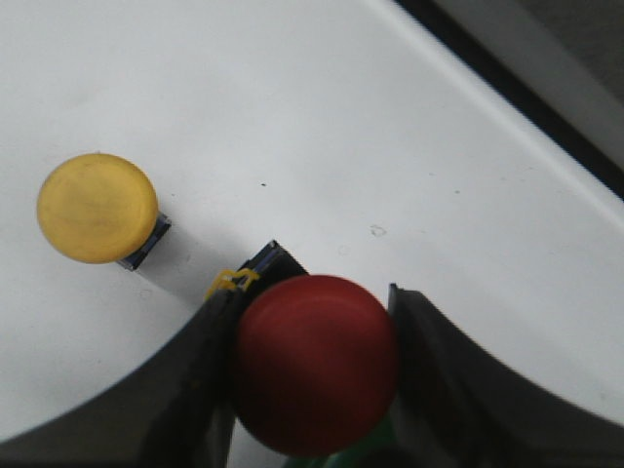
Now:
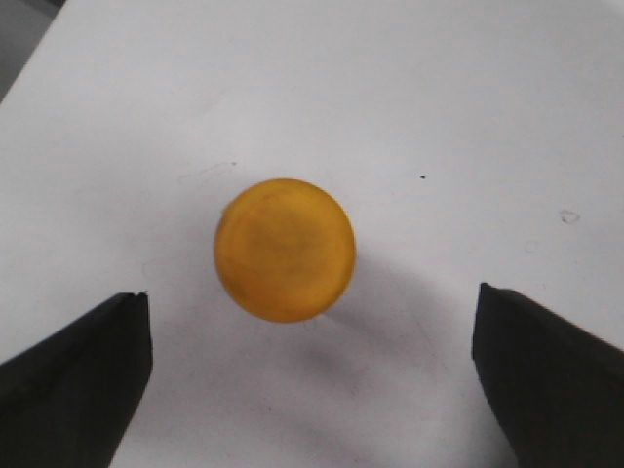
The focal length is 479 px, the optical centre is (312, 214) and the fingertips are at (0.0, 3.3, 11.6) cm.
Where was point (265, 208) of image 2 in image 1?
[83, 173]
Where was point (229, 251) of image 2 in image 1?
[48, 202]
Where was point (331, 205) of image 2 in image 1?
[140, 178]
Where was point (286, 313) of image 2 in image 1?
[87, 254]
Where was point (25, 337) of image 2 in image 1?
out of view
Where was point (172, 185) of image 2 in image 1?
[38, 163]
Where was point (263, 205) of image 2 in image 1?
[82, 171]
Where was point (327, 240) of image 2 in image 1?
[131, 203]
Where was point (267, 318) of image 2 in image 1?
[72, 256]
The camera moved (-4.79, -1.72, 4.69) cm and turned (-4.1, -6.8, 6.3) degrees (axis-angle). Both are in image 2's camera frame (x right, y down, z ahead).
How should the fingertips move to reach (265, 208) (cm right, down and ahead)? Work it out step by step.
Match in image 1: (83, 173)
Lens distortion: small
Corrected for the turn = (83, 173) rotated by (4.1, 6.8, -6.3) degrees = (143, 162)
Disparity in x = 143 − 265 = -122 px
Pixels from centre = 143 − 312 = -169 px
Depth = (focal length × move right − pixels from centre × move ahead) ÷ disparity = (479 × (-4.79) − (-169) × 4.69) ÷ (-122) = (-2294.41 − (-792.61)) ÷ (-122) = -1501.8 ÷ (-122) = 12.3 cm
Right of the camera = (x − centre x) × depth ÷ focal length = (265 − 312) × 12.3 ÷ 479 = -1.2 cm
Down from the camera = (y − centre y) × depth ÷ focal length = (208 − 214) × 12.3 ÷ 479 = -0.2 cm
Offset = (right, down, depth) − fingertips = (-1.2, -0.2, 12.3) − (0.0, 3.3, 11.6) = (-1.2, -3.5, 0.7) cm
Between the fingers? no
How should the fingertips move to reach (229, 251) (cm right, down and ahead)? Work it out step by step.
Match in image 1: (48, 202)
Lens distortion: small
Corrected for the turn = (48, 202) rotated by (4.1, 6.8, -6.3) degrees = (116, 194)
Disparity in x = 116 − 229 = -113 px
Pixels from centre = 116 − 312 = -196 px
Depth = (focal length × move right − pixels from centre × move ahead) ÷ disparity = (479 × (-4.79) − (-196) × 4.69) ÷ (-113) = (-2294.41 − (-919.24)) ÷ (-113) = -1375.17 ÷ (-113) = 12.2 cm
Right of the camera = (x − centre x) × depth ÷ focal length = (229 − 312) × 12.2 ÷ 479 = -2.1 cm
Down from the camera = (y − centre y) × depth ÷ focal length = (251 − 214) × 12.2 ÷ 479 = 0.9 cm
Offset = (right, down, depth) − fingertips = (-2.1, 0.9, 12.2) − (0.0, 3.3, 11.6) = (-2.1, -2.4, 0.6) cm
Between the fingers? no
